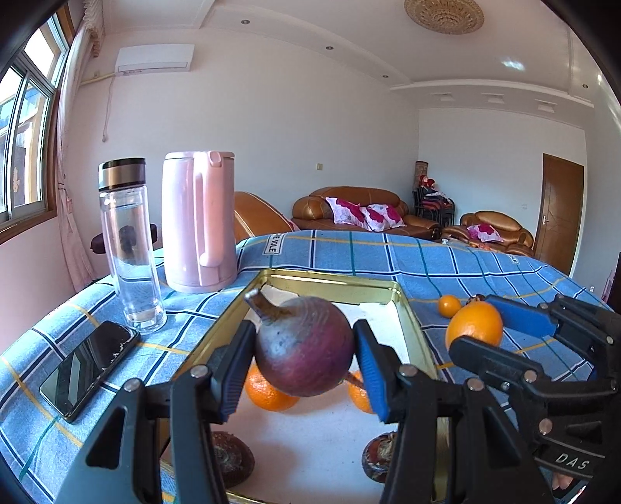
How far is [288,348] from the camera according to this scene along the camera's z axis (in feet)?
0.307

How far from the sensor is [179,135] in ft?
6.060

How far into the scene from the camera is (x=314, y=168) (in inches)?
112.60

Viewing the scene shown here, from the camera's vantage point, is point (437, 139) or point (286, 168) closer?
point (286, 168)

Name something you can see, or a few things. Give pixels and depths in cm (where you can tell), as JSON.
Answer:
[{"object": "glass bottle", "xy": [130, 248]}, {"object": "stem", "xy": [270, 309], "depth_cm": 10.2}, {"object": "blue checked cloth", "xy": [388, 252], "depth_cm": 46.7}, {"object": "phone", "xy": [89, 372]}, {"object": "pink kettle", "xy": [198, 221]}, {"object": "gold tin tray", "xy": [337, 281], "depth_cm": 33.2}]

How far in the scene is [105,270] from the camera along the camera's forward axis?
1.642 m

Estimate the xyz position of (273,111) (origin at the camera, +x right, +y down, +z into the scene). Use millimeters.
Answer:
(-350, -1768, 2301)

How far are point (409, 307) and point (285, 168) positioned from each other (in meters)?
2.691

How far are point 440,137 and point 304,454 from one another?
16.571 feet

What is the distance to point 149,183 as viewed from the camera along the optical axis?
6.052 ft

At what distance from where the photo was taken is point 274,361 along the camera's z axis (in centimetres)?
9.4

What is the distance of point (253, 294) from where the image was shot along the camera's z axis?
99 millimetres

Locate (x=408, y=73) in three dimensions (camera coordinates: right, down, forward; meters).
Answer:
(1.650, -3.017, 2.535)

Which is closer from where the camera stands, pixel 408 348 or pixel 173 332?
pixel 408 348

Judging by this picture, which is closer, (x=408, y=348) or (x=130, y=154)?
(x=408, y=348)

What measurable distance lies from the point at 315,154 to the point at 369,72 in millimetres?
1843

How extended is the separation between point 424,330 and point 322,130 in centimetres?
307.5

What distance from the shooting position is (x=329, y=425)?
0.517ft
